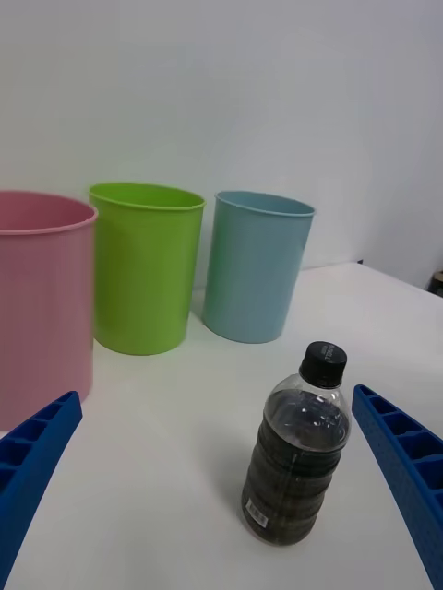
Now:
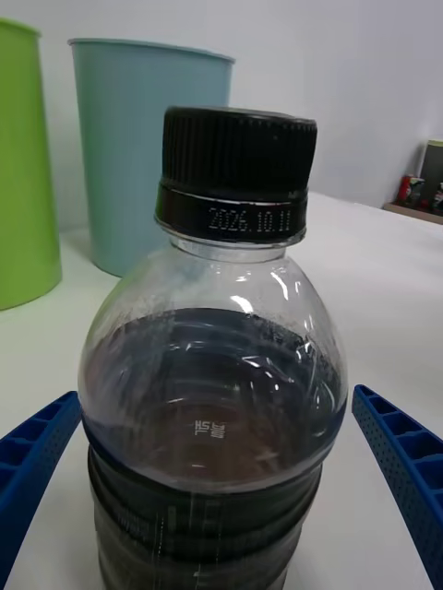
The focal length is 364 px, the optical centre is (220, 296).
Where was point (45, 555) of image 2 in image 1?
[210, 484]
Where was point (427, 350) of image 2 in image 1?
[425, 417]
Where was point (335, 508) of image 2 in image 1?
[347, 492]
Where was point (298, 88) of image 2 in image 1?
[360, 190]
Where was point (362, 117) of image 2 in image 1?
[415, 206]
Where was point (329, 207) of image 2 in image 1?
[377, 285]
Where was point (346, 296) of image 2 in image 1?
[376, 369]
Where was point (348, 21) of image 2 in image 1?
[406, 140]
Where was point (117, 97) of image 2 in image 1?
[242, 235]
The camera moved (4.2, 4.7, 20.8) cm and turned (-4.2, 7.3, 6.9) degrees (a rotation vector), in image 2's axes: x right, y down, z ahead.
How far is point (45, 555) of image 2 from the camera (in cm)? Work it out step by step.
In image 1: (210, 484)
Lens distortion: small
Without the rotation = (210, 484) rotated by (4.2, -7.3, -6.9) degrees = (185, 455)
Shift in x = 185 - 45 = 140 px
Pixels from centre = 185 - 220 = -35 px
Depth = (focal length · move right - pixels from centre · move ahead) / shift = (364 · 4.2 - (-35) · 20.8) / 140 = (1528.8 - (-728)) / 140 = 2256.8 / 140 = 16.1 cm
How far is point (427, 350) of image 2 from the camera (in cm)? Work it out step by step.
In image 1: (425, 417)
Lens distortion: small
Without the rotation = (425, 417) rotated by (4.2, -7.3, -6.9) degrees = (375, 361)
Shift in x = 375 - 427 = -52 px
Pixels from centre = 375 - 220 = 155 px
Depth = (focal length · move right - pixels from centre · move ahead) / shift = (364 · 4.2 - 155 · 20.8) / (-52) = (1528.8 - 3224) / (-52) = -1695.2 / (-52) = 32.6 cm
